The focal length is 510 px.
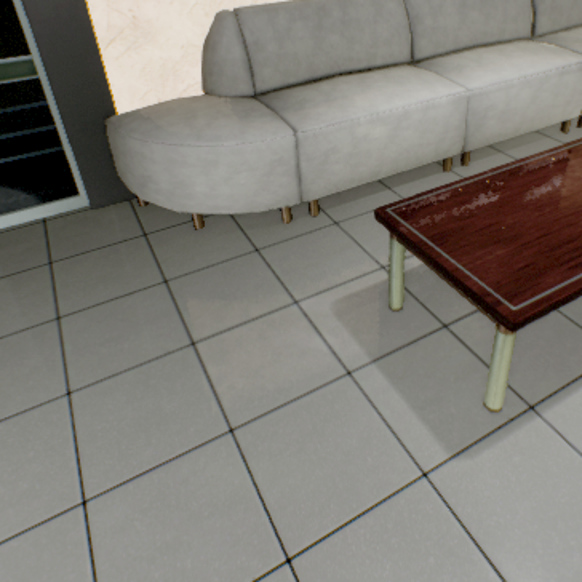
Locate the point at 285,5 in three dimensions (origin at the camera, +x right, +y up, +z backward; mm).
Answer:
(-37, 1778, -2952)

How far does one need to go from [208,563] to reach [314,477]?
0.39 m

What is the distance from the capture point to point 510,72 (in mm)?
3114

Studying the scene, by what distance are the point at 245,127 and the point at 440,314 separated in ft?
4.60

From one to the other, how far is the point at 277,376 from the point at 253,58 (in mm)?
1900

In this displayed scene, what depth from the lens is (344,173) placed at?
2.92m

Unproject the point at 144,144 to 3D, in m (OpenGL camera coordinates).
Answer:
(-0.78, 0.81, -2.77)

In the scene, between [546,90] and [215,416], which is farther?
[546,90]

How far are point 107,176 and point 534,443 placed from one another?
277 cm

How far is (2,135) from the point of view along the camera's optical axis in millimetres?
2991

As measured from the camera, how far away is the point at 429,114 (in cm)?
293

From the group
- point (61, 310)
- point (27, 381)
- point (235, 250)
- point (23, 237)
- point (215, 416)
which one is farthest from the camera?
point (23, 237)

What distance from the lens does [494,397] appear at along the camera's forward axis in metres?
1.89

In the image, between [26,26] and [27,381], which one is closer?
[27,381]

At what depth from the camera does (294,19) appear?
117 inches

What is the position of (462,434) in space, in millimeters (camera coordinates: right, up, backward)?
(628, -499, -1895)

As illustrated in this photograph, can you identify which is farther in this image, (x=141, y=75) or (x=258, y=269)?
(x=141, y=75)

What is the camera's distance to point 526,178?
86.2 inches

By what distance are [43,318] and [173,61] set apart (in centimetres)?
163

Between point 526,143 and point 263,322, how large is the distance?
257 cm

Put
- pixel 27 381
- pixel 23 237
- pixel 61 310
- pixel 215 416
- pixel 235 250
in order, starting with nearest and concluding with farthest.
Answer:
pixel 215 416 → pixel 27 381 → pixel 61 310 → pixel 235 250 → pixel 23 237

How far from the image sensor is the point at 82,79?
2.88m

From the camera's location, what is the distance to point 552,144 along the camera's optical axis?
3549mm
